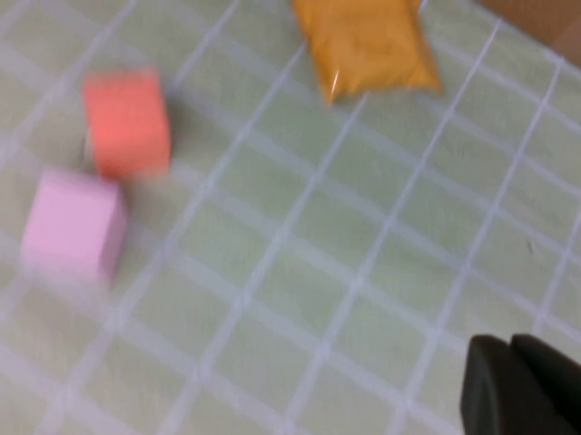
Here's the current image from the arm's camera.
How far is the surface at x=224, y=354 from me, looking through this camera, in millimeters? About 284 mm.
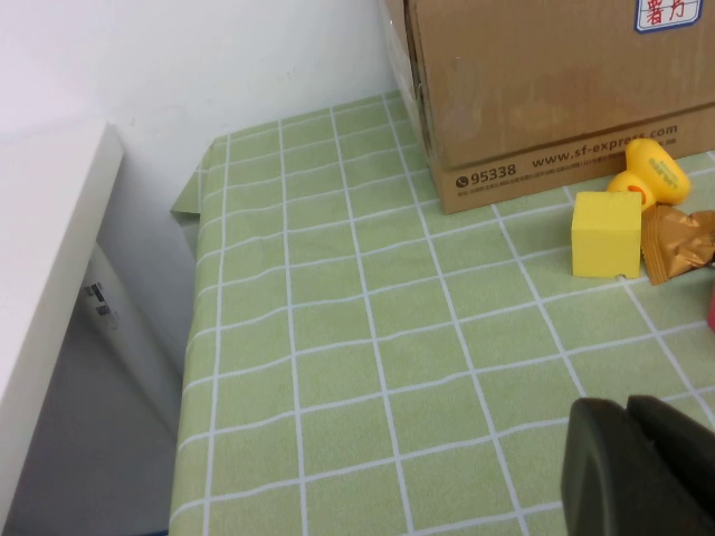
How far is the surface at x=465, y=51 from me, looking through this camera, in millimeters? About 389 mm.
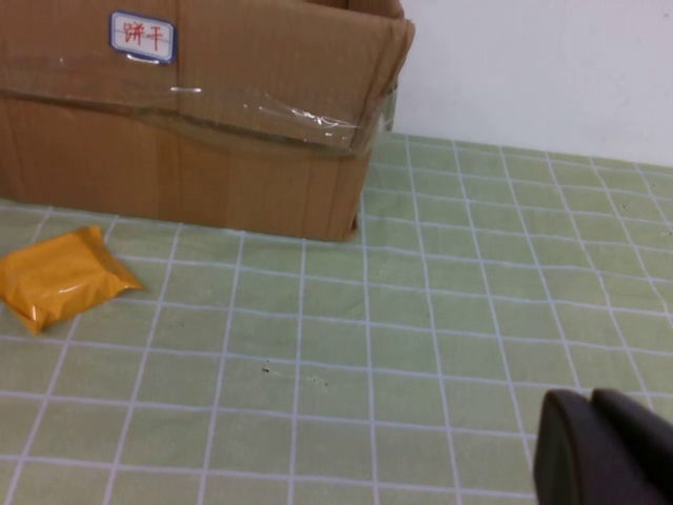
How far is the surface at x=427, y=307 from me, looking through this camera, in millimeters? About 484 mm.
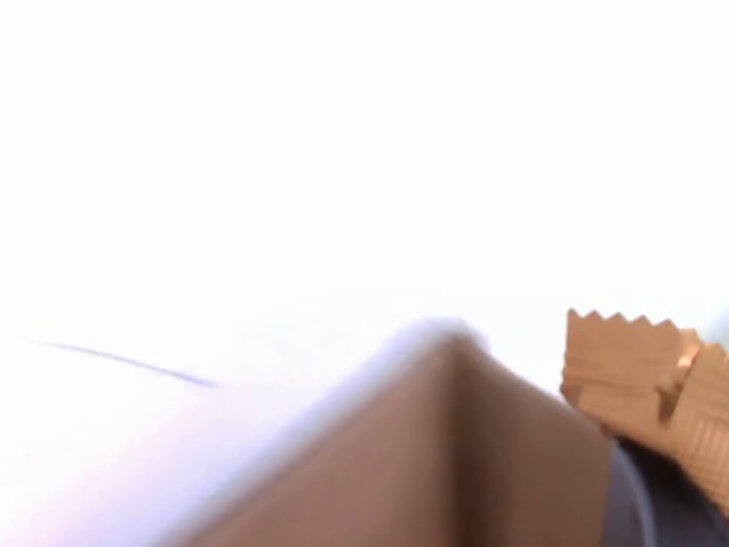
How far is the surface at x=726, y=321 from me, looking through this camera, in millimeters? About 677 mm.
